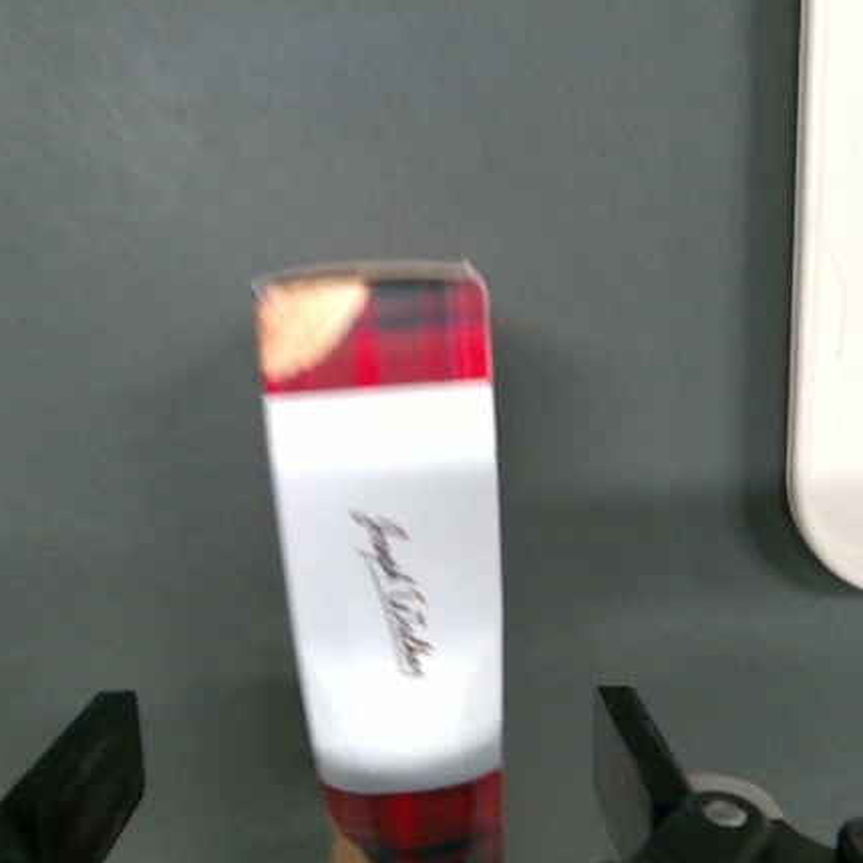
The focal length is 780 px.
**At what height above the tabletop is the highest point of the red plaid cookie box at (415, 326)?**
0.087 m

